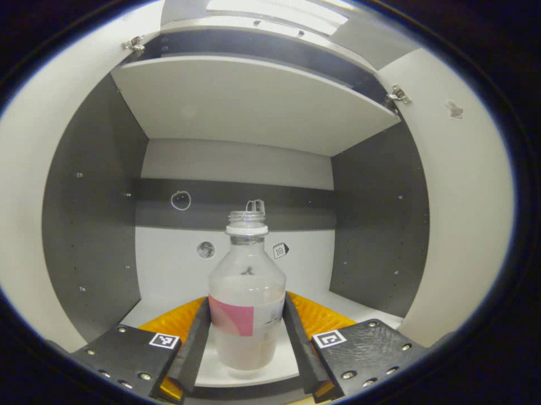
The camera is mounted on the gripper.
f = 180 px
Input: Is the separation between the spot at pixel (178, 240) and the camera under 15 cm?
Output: no
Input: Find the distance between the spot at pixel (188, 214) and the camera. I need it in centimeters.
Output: 36.4
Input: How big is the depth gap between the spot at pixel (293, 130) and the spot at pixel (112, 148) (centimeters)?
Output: 19.5
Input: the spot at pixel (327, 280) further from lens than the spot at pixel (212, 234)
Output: yes
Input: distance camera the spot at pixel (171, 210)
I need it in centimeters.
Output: 35.1
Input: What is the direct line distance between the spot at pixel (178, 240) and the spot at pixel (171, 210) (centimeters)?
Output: 7.9
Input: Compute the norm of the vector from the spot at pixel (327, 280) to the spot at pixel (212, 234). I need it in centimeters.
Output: 35.7
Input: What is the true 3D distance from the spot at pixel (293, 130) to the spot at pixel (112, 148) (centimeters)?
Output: 36.3
